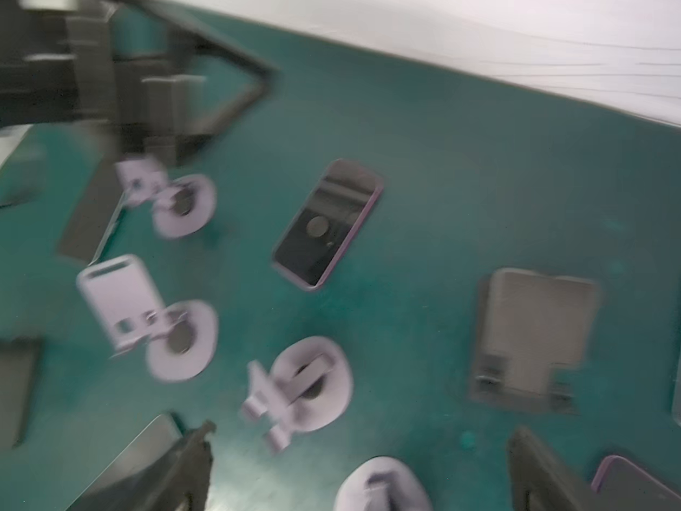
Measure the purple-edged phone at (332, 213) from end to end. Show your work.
Actual size ~ 15.7 cm
Endpoints: (289, 279), (363, 167)
Size in the image = sqrt((363 - 289)**2 + (279 - 167)**2) = 134 px
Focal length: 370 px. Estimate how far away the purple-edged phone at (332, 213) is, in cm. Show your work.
Depth = focal length * actual size / size in the image = 370 * 15.7 / 134 = 43.4 cm
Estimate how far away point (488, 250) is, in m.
0.396
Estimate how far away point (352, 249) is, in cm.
42.1
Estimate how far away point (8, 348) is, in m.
0.429
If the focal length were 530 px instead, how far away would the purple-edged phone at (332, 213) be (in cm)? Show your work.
Depth = focal length * actual size / size in the image = 530 * 15.7 / 134 = 62.1 cm
